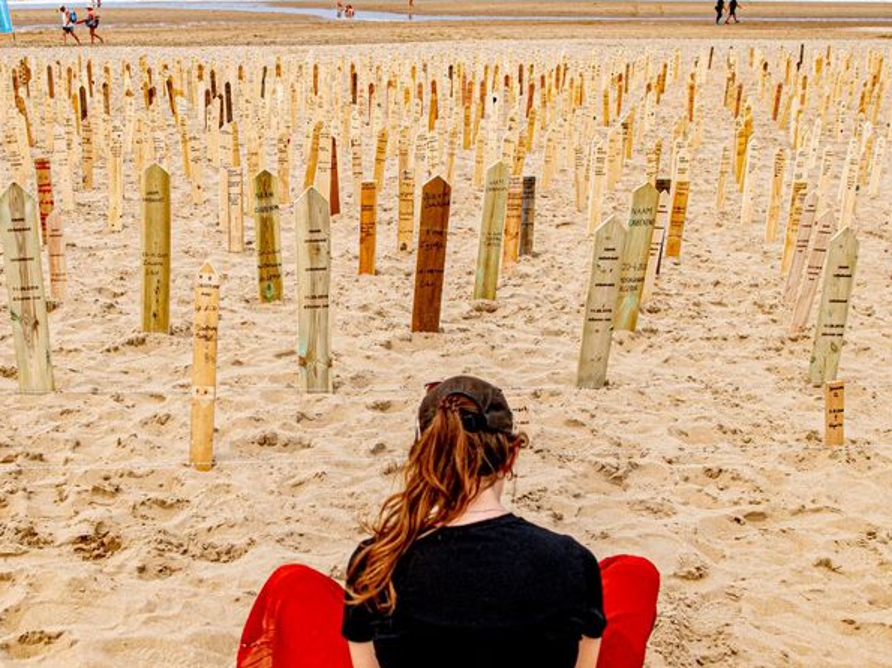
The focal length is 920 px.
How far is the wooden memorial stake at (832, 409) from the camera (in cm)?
424.6
